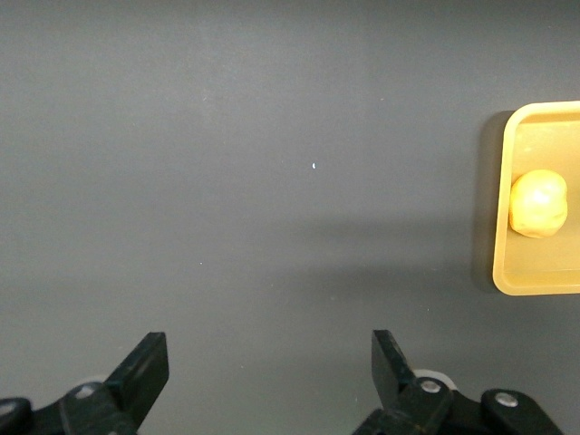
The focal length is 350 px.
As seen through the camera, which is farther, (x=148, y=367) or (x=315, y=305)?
(x=315, y=305)

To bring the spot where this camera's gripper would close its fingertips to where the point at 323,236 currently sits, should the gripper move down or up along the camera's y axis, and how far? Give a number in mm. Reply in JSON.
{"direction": "up", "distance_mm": 41}

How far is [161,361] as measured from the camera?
0.145 m

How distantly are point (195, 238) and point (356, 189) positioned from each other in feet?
0.793

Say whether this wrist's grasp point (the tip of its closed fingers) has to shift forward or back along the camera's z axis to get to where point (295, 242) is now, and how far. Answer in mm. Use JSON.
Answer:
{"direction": "forward", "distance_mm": 346}

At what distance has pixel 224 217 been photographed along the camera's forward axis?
502 mm

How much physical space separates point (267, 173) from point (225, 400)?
1.236ft

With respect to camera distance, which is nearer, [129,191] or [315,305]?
[129,191]

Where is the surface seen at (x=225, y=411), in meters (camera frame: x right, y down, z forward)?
(-0.112, 0.315, 0.578)

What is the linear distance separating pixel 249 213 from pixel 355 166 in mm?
162

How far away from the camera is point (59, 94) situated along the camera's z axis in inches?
18.34

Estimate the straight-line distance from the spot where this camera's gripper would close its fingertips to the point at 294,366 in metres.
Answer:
0.427

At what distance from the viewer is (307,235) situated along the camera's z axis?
0.508m

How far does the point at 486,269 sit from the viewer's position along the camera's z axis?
0.518m

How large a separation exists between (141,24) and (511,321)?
67.4cm

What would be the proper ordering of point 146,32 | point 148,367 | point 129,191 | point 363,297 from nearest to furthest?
point 148,367
point 146,32
point 129,191
point 363,297

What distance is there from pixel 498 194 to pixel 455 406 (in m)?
0.442

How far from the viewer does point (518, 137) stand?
473 millimetres

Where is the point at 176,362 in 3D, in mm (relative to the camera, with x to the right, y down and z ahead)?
(-186, 226, 557)

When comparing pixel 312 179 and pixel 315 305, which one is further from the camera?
pixel 315 305

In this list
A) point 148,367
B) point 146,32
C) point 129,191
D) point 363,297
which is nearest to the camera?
point 148,367

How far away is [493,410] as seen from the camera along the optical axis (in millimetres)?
93

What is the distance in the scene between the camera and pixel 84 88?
1.521 feet

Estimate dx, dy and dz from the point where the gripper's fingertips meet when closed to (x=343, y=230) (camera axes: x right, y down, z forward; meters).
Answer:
(0.084, -0.049, 0.341)

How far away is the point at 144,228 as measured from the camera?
0.507 m

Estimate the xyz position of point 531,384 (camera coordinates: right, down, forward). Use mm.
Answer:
(384, 263, 561)

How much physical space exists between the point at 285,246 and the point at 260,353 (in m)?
0.182
